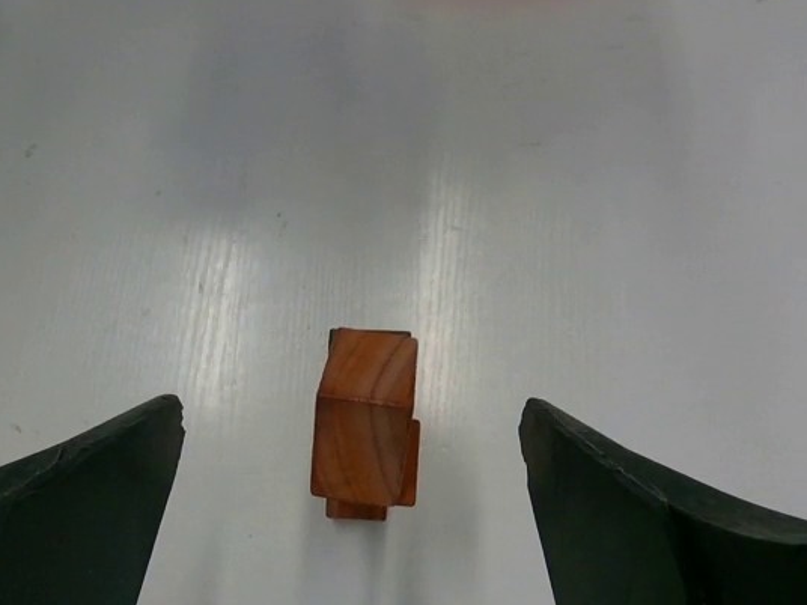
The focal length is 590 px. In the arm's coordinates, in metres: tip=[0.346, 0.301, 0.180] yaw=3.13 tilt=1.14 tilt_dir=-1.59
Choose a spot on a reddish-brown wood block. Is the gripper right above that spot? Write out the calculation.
Reddish-brown wood block: pixel (366, 431)
Going straight down, the gripper lands at: (351, 428)
Gap right in the picture ≈ 0.004 m
Gap up in the picture ≈ -0.001 m
Picture right, in the arm's axes = (cos(yaw), sin(yaw)) = (cos(3.13), sin(3.13)) = (-1.000, 0.012)
Picture up, in the arm's axes = (-sin(yaw), cos(yaw)) = (-0.012, -1.000)
Move = gap right · picture right + gap up · picture up = 0.004 · (-1.000, 0.012) + (-0.001) · (-0.012, -1.000) = (-0.004, 0.001) m
Target = tip + move = (0.346, 0.301) + (-0.004, 0.001) = (0.342, 0.302) m
Distance to move = √((-0.004)² + 0.001²) = 0.004 m
Lined up (within 0.02 m)? 0.004 < 0.02, so yes
